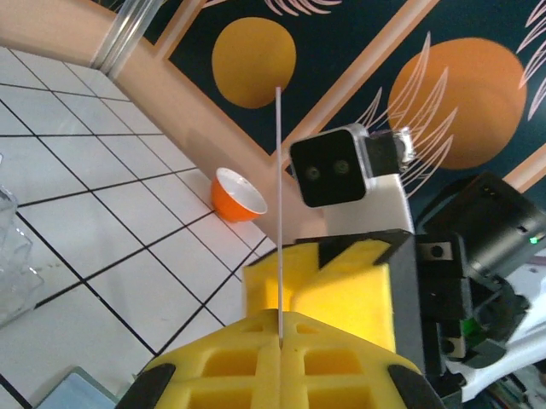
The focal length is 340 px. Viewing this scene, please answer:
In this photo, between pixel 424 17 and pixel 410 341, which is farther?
pixel 424 17

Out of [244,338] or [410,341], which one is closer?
[244,338]

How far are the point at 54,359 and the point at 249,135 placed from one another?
545 mm

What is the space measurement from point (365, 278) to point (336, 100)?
59.6cm

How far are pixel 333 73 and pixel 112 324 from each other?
56.7 cm

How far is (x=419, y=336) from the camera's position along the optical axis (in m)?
0.138

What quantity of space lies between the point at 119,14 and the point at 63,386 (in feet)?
2.342

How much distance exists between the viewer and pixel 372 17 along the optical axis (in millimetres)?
614

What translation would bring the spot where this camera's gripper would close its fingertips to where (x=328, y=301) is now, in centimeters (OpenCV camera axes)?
(1.8, -0.2, 2.2)

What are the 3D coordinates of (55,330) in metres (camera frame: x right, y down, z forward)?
(-0.174, 0.099, 0.268)

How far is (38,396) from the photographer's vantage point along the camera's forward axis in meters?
0.230

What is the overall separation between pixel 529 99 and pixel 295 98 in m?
0.410

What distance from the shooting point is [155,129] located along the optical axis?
68.3 cm

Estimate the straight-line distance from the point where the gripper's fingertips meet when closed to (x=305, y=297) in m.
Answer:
0.024

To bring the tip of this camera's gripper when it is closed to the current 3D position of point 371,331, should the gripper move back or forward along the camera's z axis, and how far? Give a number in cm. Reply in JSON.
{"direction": "forward", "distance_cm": 2.1}

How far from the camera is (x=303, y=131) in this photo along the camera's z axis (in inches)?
26.95

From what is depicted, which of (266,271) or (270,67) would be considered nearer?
(266,271)

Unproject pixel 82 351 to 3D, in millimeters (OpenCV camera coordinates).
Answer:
(-153, 118, 271)

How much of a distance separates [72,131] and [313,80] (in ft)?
1.425

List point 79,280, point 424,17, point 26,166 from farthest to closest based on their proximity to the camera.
point 424,17 > point 26,166 > point 79,280

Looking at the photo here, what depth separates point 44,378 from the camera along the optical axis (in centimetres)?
23.9

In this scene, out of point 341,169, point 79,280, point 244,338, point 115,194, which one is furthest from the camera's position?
point 115,194

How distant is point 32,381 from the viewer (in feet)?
0.767

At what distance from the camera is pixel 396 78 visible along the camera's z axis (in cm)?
62.3

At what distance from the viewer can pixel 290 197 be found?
0.711m

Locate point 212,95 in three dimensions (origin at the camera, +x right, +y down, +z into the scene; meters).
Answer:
(-0.127, -0.236, 0.717)

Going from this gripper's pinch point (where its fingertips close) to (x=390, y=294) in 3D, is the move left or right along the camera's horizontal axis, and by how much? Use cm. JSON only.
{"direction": "right", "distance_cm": 4.0}
